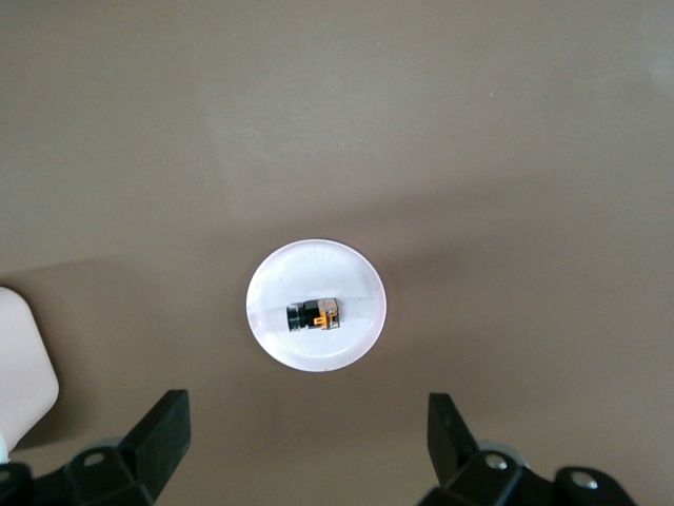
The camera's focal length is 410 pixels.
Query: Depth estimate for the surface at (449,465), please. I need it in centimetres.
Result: roughly 12.0 centimetres
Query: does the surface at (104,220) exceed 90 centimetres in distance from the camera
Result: no
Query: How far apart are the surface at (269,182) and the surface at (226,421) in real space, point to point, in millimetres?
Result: roughly 353 millimetres
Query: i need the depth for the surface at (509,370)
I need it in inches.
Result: roughly 22.6 inches
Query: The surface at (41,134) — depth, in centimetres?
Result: roughly 50.9 centimetres
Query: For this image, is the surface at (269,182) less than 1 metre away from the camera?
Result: yes
